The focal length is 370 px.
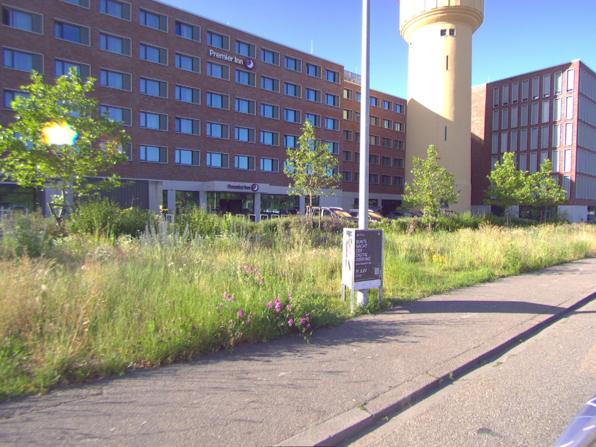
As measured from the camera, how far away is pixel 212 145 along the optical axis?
38410 millimetres

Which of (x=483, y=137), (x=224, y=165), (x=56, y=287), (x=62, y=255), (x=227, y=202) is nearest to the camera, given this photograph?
(x=56, y=287)

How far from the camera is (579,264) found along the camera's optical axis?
11.5 m

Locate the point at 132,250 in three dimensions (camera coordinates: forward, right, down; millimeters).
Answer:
(8757, -3892, 615)

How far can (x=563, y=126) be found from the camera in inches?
1926

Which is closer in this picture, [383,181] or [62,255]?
[62,255]

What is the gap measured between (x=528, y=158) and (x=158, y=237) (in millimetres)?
57616

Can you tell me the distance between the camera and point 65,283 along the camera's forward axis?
504 cm

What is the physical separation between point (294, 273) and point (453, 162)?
45098 mm

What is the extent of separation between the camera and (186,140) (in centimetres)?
3672

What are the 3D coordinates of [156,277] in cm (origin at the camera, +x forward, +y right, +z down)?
(615, -235, 86)

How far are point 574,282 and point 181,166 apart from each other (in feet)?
111

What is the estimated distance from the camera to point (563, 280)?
341 inches

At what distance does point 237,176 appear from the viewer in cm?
4027

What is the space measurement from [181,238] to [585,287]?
9906 millimetres

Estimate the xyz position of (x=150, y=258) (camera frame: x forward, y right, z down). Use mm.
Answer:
(7372, -2928, 674)

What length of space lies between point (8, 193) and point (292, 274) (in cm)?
3028

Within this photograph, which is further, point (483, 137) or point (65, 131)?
point (483, 137)

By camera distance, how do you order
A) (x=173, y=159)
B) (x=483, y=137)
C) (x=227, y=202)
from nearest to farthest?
(x=173, y=159) → (x=227, y=202) → (x=483, y=137)

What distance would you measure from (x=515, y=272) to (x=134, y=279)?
29.3 ft

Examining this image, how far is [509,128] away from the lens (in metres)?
54.5

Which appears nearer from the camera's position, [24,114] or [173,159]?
[24,114]

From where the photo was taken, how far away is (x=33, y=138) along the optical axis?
11.6 metres
